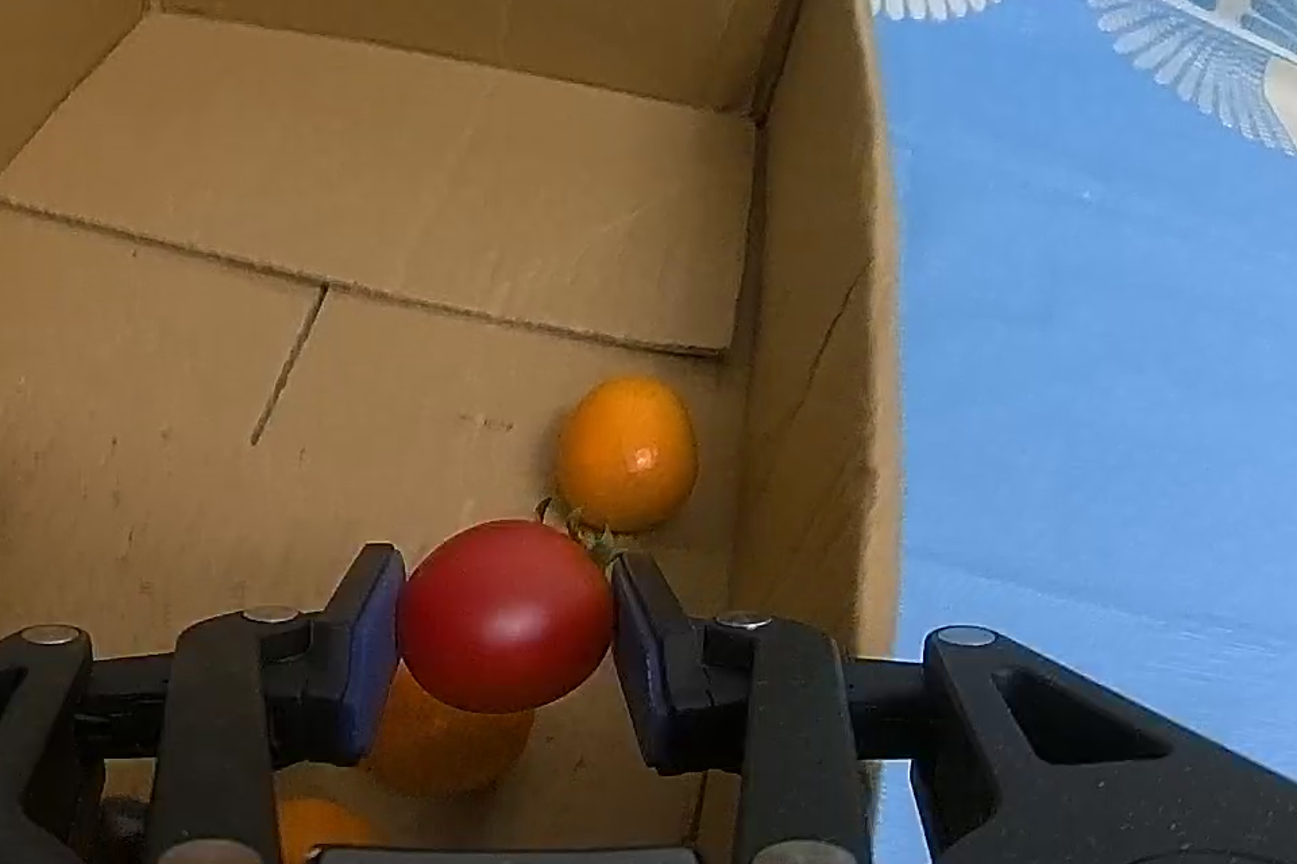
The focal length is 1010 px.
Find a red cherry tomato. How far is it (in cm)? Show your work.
Pixel: (508, 610)
Edge pixels: (498, 521), (510, 712)
Apparent span = sqrt((510 - 498)**2 + (712 - 521)**2) = 191 px
Physical span ~ 2.6 cm
Depth = focal length * physical span / apparent span = 1010 * 2.6 / 191 = 13.7 cm
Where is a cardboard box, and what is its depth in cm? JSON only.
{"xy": [276, 153], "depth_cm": 35.5}
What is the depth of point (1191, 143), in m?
0.449
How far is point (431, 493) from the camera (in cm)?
26.8
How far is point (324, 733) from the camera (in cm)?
9.5
